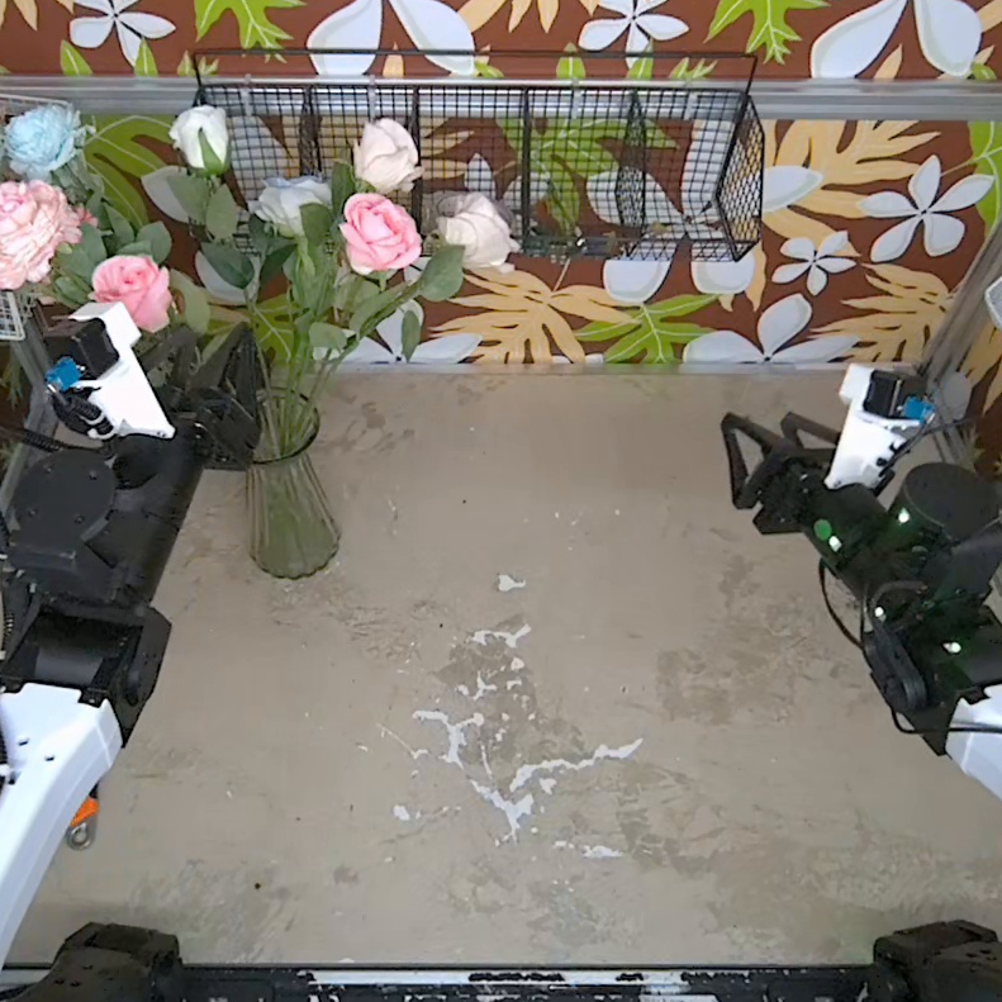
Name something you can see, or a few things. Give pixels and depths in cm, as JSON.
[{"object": "bluish white rose", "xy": [280, 200], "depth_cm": 81.7}]
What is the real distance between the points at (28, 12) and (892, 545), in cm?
90.3
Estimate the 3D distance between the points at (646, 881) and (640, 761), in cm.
11.0
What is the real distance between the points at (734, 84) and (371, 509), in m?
0.60
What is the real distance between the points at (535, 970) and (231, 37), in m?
0.91
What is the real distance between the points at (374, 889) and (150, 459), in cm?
46.5
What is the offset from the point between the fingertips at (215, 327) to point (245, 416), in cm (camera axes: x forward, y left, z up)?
-2.7, -2.7, -6.6
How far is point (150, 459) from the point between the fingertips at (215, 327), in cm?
12.2
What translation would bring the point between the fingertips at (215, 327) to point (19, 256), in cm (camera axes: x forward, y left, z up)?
-4.6, 12.2, 4.1
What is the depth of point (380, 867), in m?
0.84
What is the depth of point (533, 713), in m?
0.93
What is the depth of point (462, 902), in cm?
82.3
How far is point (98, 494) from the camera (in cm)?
51.8
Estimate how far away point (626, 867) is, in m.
0.84
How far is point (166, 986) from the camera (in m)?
0.66
